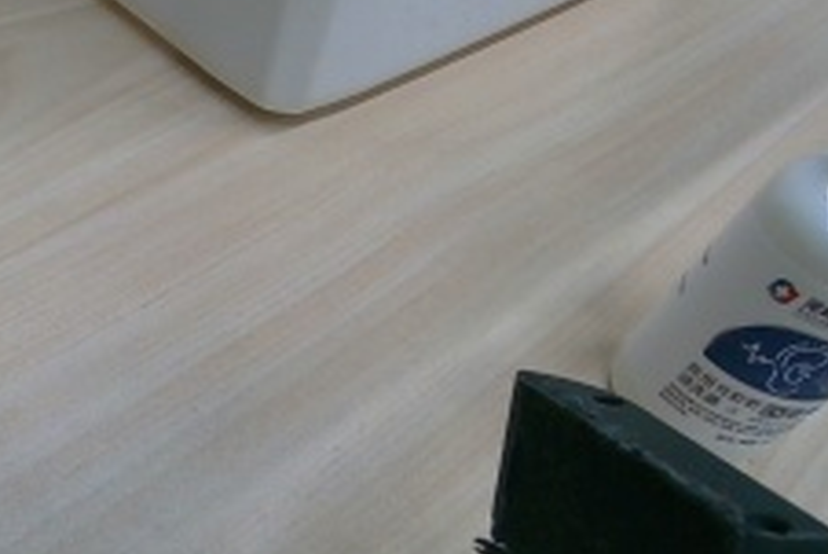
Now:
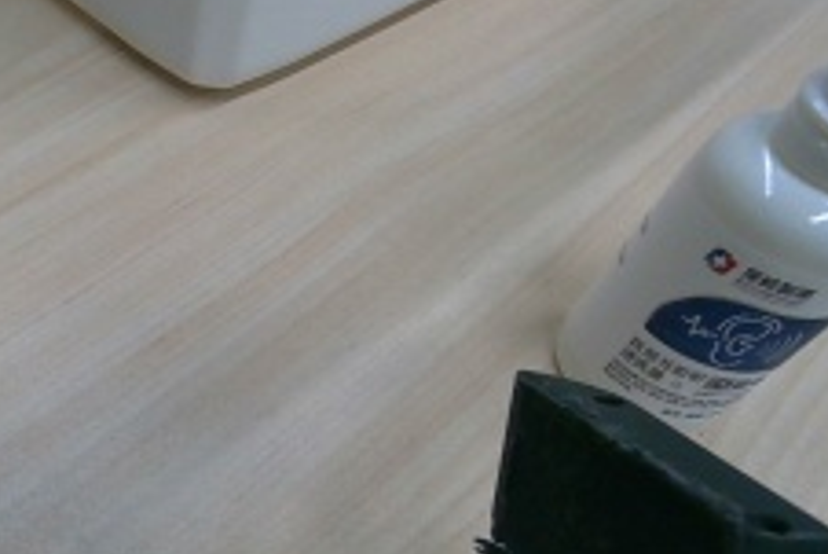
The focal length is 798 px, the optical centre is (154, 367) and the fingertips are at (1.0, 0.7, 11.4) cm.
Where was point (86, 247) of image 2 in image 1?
[161, 256]
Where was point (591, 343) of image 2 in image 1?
[648, 368]
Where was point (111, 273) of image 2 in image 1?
[185, 281]
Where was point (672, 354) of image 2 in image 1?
[729, 380]
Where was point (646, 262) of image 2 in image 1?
[706, 291]
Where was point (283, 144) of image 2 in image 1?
[348, 169]
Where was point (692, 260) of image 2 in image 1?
[754, 290]
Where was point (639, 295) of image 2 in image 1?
[698, 323]
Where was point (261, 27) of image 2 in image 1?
[335, 57]
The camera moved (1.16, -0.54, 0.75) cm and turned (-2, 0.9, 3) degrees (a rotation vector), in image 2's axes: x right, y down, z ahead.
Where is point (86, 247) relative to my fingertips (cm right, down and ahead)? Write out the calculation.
In image 1: (161, 256)
Lens distortion: small
With the camera's turn undone = (161, 256) rotated by (2, -0.9, -3) degrees = (142, 228)
Shift in x = 142 − 86 = 56 px
Pixels from centre = 142 − 154 = -12 px
Depth = (focal length × move right − pixels from centre × move ahead) ÷ shift = (798 × 1.16 − (-12) × 0.75) ÷ 56 = (925.68 − (-9)) ÷ 56 = 934.68 ÷ 56 = 16.7 cm
Right of the camera = (x − centre x) × depth ÷ focal length = (86 − 154) × 16.7 ÷ 798 = -1.4 cm
Down from the camera = (y − centre y) × depth ÷ focal length = (247 − 367) × 16.7 ÷ 798 = -2.5 cm
From the fingertips = (right, down, depth) − fingertips = (-1.4, -2.5, 16.7) − (1.0, 0.7, 11.4) = (-2.4, -3.2, 5.3) cm
Would the fingertips close on that exact spot? no
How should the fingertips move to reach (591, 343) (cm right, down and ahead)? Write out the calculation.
In image 1: (648, 368)
Lens distortion: small
With the camera's turn undone = (648, 368) rotated by (2, -0.9, -3) degrees = (630, 315)
Shift in x = 630 − 591 = 39 px
Pixels from centre = 630 − 154 = 476 px
Depth = (focal length × move right − pixels from centre × move ahead) ÷ shift = (798 × 1.16 − 476 × 0.75) ÷ 39 = (925.68 − 357) ÷ 39 = 568.68 ÷ 39 = 14.6 cm
Right of the camera = (x − centre x) × depth ÷ focal length = (591 − 154) × 14.6 ÷ 798 = 8.0 cm
Down from the camera = (y − centre y) × depth ÷ focal length = (343 − 367) × 14.6 ÷ 798 = -0.4 cm
From the fingertips = (right, down, depth) − fingertips = (8.0, -0.4, 14.6) − (1.0, 0.7, 11.4) = (7.0, -1.1, 3.2) cm
Would the fingertips close on that exact spot? no
